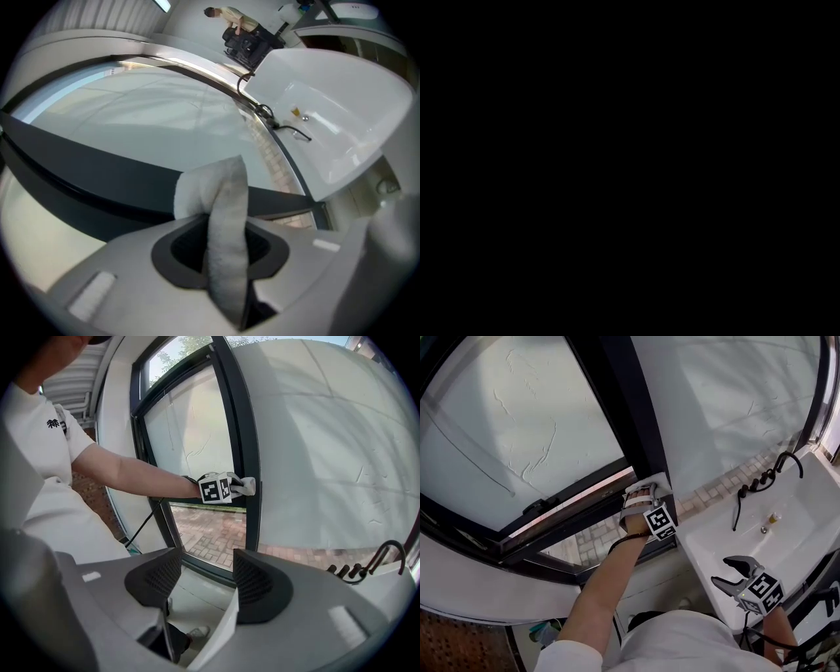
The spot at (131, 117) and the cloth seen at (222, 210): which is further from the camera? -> the spot at (131, 117)
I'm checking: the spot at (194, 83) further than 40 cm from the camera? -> yes
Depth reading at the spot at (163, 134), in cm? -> 29.7 cm
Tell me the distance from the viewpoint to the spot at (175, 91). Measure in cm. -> 55.0 cm
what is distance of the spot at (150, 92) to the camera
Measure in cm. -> 42.1 cm
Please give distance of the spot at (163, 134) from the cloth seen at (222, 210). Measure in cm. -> 30.2 cm
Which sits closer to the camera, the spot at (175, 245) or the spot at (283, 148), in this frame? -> the spot at (175, 245)
